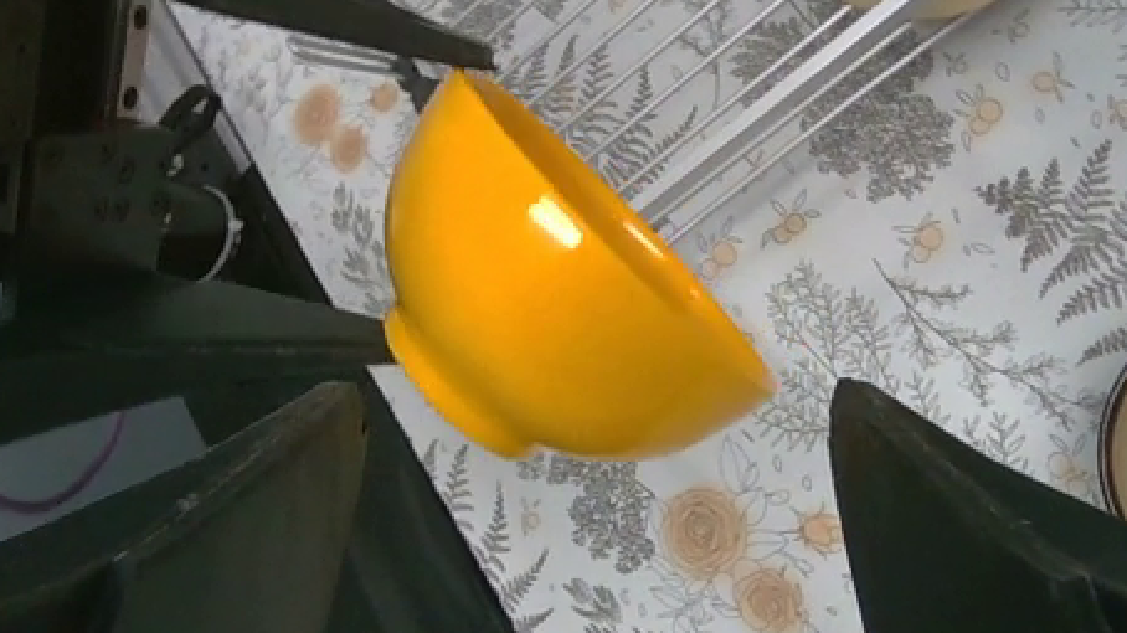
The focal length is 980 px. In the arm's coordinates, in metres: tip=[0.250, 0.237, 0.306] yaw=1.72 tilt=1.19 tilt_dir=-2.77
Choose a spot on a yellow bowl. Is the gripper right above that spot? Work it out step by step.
Yellow bowl: pixel (549, 326)
Spot straight below the gripper: (936, 482)
Gap right in the image ≈ -0.028 m
Gap up in the image ≈ 0.020 m
Image right, in the arm's axes = (cos(yaw), sin(yaw)) = (cos(1.72), sin(1.72)) = (-0.149, 0.989)
Image up, in the arm's axes = (-sin(yaw), cos(yaw)) = (-0.989, -0.149)
Move = gap right × image right + gap up × image up = -0.028 × (-0.149, 0.989) + 0.020 × (-0.989, -0.149) = (-0.016, -0.031) m
Goal = tip + move = (0.250, 0.237) + (-0.016, -0.031) = (0.234, 0.206) m
Length of the move = √((-0.016)² + (-0.031)²) = 0.035 m
Lined up (within 0.02 m)? 0.035 ≥ 0.02, so no
